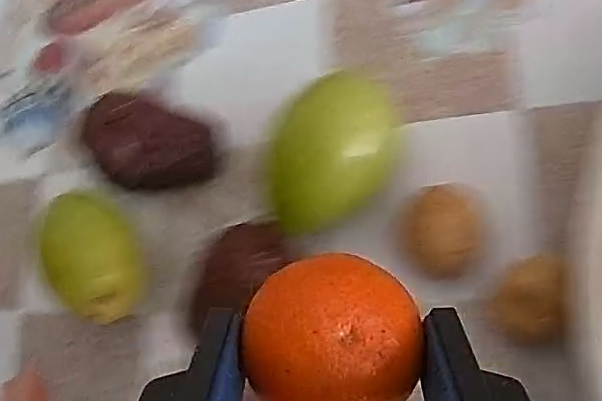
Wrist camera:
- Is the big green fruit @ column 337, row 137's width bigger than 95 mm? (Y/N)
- N.
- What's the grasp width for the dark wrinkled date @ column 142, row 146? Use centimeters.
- It measures about 3.2 cm.
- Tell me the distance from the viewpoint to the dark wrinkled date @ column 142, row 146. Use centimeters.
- 20.4 cm.
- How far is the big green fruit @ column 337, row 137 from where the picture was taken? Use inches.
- 6.8 in from the camera.
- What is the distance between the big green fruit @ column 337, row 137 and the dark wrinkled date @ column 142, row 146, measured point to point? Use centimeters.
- 7.4 cm
